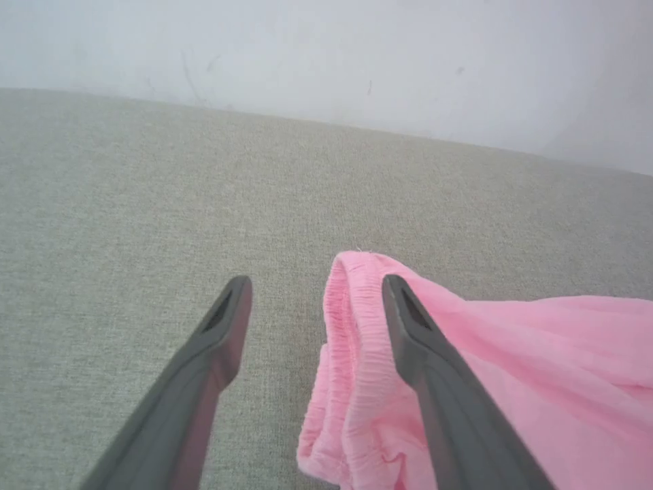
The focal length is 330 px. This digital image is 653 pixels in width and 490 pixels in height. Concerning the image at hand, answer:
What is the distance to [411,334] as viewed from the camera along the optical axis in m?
0.083

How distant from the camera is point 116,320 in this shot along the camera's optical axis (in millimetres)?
185

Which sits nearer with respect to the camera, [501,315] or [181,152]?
[501,315]

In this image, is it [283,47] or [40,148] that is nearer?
[40,148]

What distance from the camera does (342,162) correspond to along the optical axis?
32.8 centimetres

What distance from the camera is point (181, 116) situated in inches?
13.76

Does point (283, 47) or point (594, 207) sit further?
point (283, 47)

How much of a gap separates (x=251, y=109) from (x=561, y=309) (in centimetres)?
48.3

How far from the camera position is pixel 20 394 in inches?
6.11

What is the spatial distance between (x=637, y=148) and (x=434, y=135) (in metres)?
0.383

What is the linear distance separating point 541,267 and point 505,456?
257 millimetres

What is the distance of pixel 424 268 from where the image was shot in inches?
9.62

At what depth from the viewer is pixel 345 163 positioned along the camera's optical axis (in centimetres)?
32.7

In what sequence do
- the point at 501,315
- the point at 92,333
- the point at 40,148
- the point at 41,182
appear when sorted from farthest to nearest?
the point at 40,148
the point at 41,182
the point at 501,315
the point at 92,333

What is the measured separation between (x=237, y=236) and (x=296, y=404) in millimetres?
121

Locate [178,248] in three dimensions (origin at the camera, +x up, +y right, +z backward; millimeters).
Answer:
(-3, -98, -223)

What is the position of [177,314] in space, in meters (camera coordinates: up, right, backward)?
(-0.040, -0.086, -0.192)

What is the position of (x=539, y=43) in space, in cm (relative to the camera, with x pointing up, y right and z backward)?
(28.2, 29.7, -45.9)

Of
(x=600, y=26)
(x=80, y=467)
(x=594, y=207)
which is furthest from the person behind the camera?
(x=600, y=26)

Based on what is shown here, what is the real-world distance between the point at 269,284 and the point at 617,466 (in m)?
0.223

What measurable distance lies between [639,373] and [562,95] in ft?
1.570

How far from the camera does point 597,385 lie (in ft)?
0.589

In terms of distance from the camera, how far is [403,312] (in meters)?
0.091
